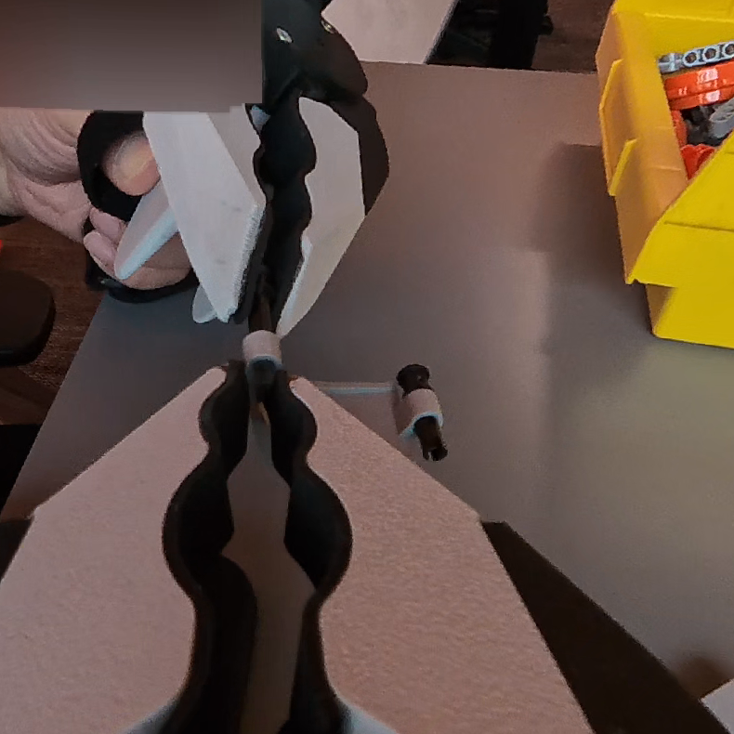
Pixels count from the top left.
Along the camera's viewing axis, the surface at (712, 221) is 25.7cm out.
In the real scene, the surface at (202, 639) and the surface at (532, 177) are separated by 34.5cm, point to point.
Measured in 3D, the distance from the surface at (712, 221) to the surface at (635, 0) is 19.9cm.
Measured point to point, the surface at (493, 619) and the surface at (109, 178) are 17.9cm apart.
